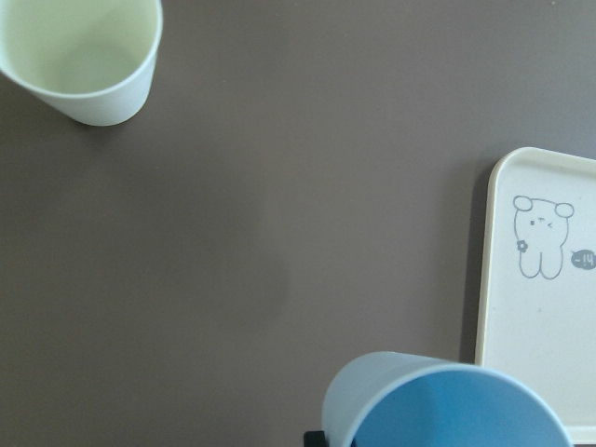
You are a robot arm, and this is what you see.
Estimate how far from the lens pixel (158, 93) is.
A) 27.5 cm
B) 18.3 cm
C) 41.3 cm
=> A
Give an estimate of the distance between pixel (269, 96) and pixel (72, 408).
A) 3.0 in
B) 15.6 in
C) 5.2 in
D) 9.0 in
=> D
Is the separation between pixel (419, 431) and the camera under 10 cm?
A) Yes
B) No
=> B
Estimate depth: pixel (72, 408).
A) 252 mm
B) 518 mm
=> A
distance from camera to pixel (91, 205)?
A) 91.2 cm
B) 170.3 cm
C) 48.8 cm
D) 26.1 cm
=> D
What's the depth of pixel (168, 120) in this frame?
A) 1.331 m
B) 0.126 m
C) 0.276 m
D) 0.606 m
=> C
